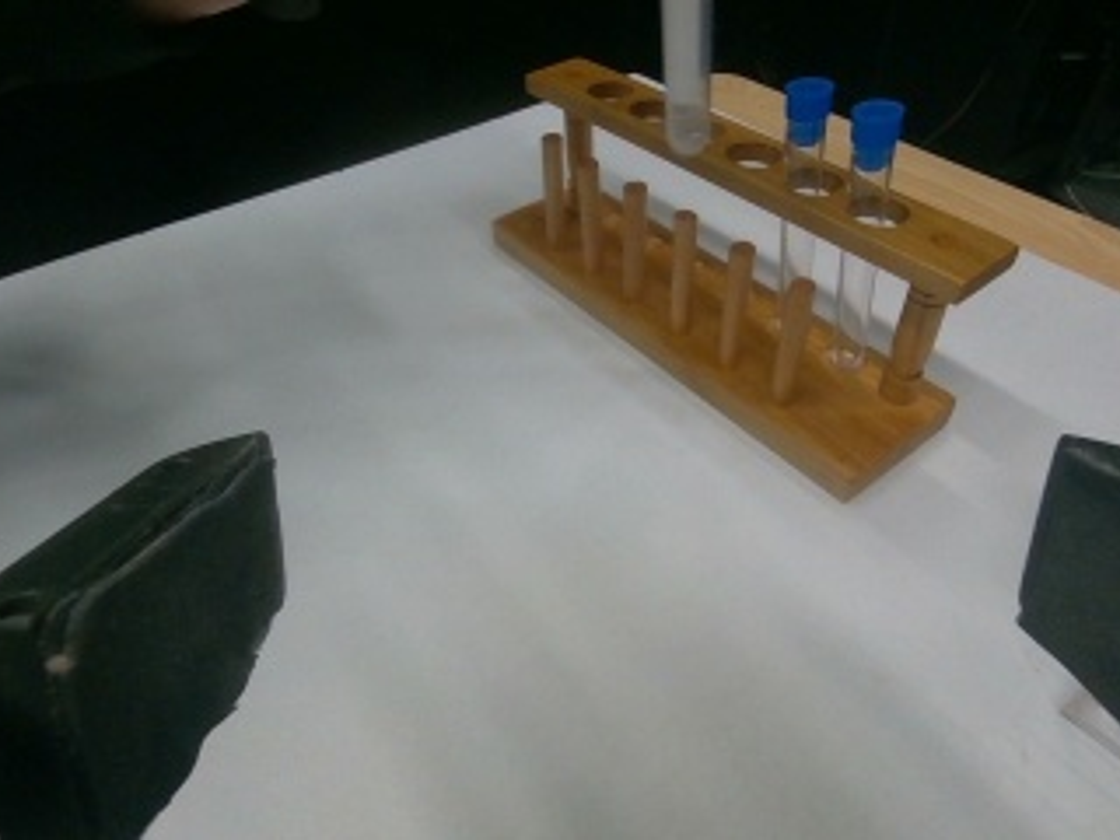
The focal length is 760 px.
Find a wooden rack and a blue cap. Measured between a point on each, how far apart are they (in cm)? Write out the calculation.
Wooden rack: pixel (736, 341), depth ≈ 31.2 cm
Blue cap: pixel (876, 113), depth ≈ 25.5 cm
Difference in the image plane ≈ 7.9 cm
Depth difference = 31.2 - 25.5 = 5.7 cm
Total distance = sqrt(difference in the image plane^2 + depth difference^2) = sqrt(7.9^2 + 5.7^2) = 9.7 cm
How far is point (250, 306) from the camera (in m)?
0.395
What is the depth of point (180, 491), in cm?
7.3
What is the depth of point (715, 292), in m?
0.361
